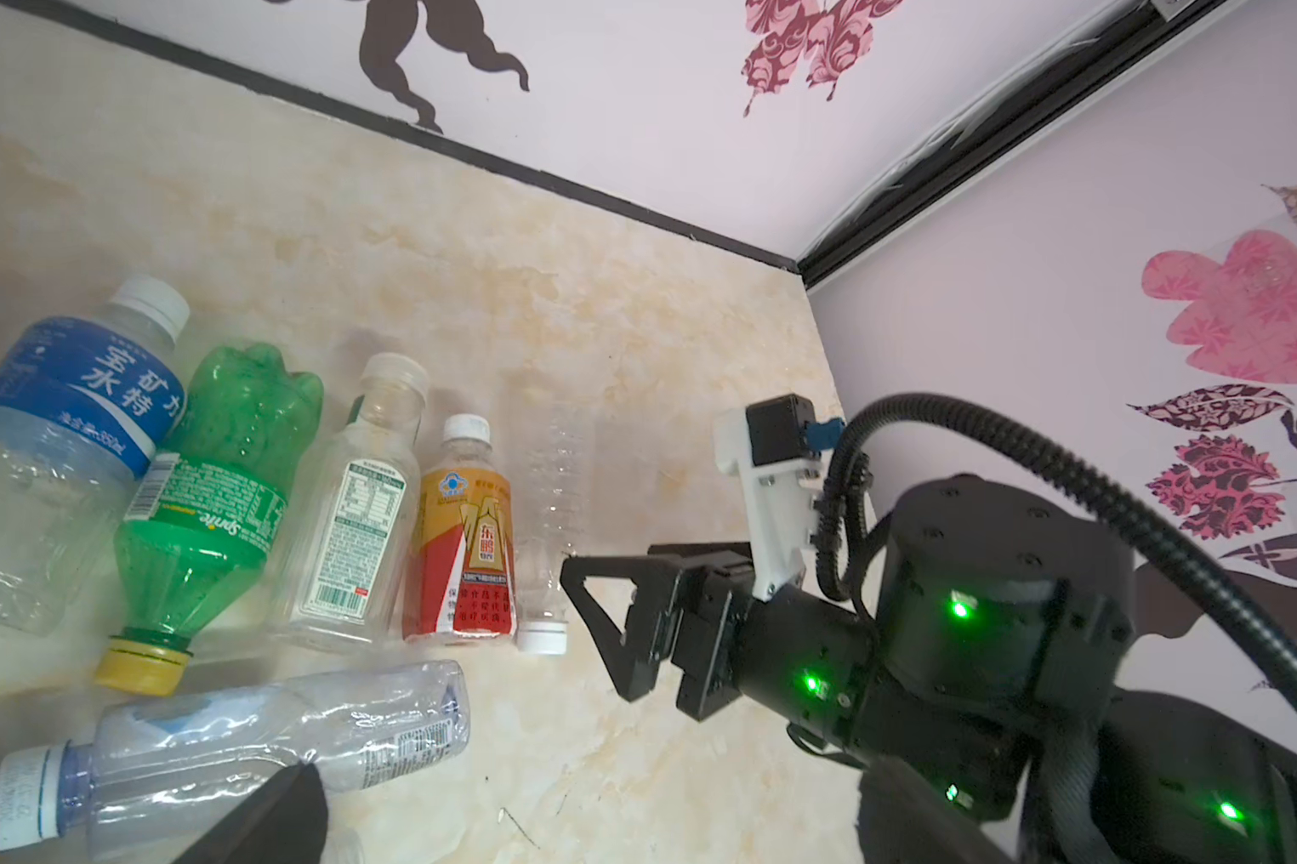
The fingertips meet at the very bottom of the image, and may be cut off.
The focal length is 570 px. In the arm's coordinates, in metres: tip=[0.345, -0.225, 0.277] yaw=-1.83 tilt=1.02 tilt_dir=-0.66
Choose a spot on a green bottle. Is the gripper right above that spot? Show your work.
Green bottle: at (195, 537)
Spot straight below the gripper: (303, 773)
Error right in the picture ≈ -0.071 m
Error up in the picture ≈ 0.089 m
Picture right, in the arm's axes = (cos(yaw), sin(yaw)) = (cos(-1.83), sin(-1.83)) = (-0.256, -0.967)
Picture up, in the arm's axes = (-sin(yaw), cos(yaw)) = (0.967, -0.256)
Move = error right × picture right + error up × picture up = -0.071 × (-0.256, -0.967) + 0.089 × (0.967, -0.256) = (0.104, 0.046) m
Goal = tip + move = (0.345, -0.225) + (0.104, 0.046) = (0.449, -0.179) m
Distance to move = √(0.104² + 0.046²) = 0.114 m
Lined up (within 0.02 m)? 0.114 ≥ 0.02, so no
